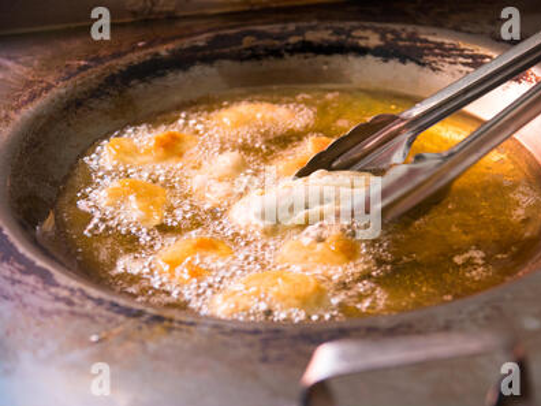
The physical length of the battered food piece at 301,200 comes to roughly 10cm.
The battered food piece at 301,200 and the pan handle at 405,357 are 20cm apart.
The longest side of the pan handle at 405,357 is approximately 11cm.
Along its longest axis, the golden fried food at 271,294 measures 7cm.
